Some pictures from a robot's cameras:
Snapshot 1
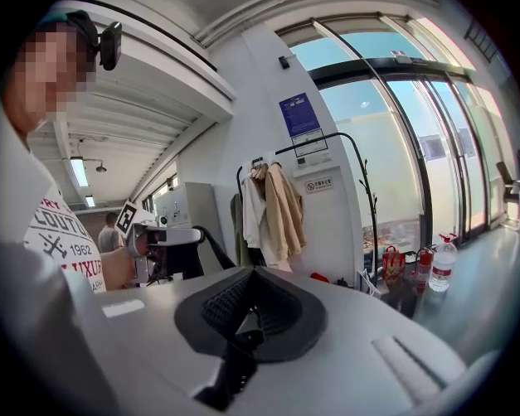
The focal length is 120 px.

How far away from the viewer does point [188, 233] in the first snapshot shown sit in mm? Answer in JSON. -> {"answer_mm": 200}
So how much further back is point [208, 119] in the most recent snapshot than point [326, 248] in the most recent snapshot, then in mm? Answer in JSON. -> {"answer_mm": 394}
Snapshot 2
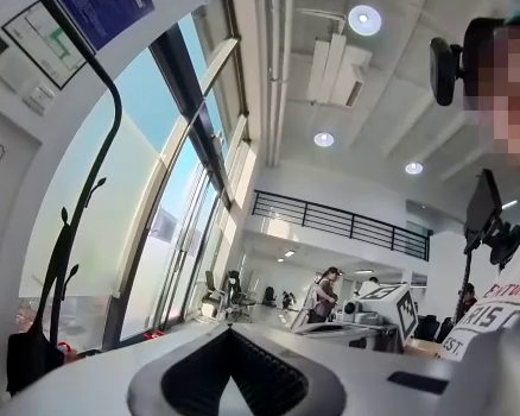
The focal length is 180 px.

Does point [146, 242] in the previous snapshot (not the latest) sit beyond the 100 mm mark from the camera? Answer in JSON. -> {"answer": true}
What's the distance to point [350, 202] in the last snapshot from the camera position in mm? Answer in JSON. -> {"answer_mm": 5638}
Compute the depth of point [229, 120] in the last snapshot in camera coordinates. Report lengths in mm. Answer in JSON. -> {"answer_mm": 3617}
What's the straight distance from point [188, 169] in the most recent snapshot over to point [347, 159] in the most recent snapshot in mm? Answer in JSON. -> {"answer_mm": 5712}
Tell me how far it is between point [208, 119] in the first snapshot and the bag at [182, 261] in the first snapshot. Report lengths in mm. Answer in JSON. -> {"answer_mm": 1968}
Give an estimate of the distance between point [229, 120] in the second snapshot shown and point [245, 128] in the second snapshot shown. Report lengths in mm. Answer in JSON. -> {"answer_mm": 1023}
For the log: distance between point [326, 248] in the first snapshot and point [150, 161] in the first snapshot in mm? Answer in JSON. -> {"answer_mm": 3647}
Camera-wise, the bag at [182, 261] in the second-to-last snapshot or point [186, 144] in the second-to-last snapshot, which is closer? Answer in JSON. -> {"answer": "bag at [182, 261] in the second-to-last snapshot"}
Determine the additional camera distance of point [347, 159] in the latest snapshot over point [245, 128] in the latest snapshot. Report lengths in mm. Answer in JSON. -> {"answer_mm": 1510}
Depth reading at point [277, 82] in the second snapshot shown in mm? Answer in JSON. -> {"answer_mm": 3477}
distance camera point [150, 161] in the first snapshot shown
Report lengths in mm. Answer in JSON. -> {"answer_mm": 2232}
